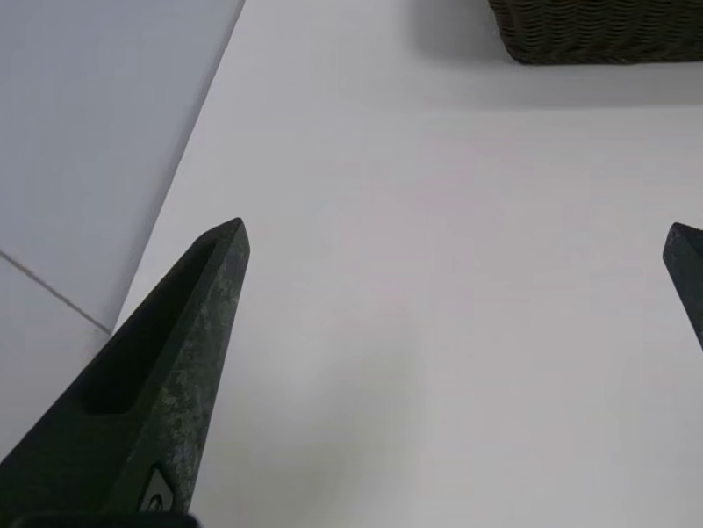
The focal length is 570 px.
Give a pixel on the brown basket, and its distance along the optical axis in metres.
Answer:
(689,14), 0.358 metres

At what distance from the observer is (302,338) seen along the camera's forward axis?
35.2 cm

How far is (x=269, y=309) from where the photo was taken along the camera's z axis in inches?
14.47

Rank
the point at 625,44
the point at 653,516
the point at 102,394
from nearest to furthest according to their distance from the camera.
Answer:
the point at 102,394
the point at 653,516
the point at 625,44

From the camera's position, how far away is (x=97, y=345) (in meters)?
0.379

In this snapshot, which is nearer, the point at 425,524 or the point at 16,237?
the point at 425,524

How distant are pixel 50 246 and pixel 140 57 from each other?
6.11 inches

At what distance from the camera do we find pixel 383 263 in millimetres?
368

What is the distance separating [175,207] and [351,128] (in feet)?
0.468

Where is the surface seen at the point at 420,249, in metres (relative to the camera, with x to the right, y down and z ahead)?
(0.046, -0.010, 0.368)

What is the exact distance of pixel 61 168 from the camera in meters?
0.346

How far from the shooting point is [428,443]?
302 mm

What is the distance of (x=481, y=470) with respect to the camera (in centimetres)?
28.9

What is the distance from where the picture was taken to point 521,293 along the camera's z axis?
0.335 meters

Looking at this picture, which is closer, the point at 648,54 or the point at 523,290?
the point at 523,290

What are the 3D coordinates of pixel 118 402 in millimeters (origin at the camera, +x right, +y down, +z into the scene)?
(-31, 19, 81)

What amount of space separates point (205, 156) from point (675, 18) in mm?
358

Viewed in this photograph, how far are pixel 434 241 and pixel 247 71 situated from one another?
24.8cm
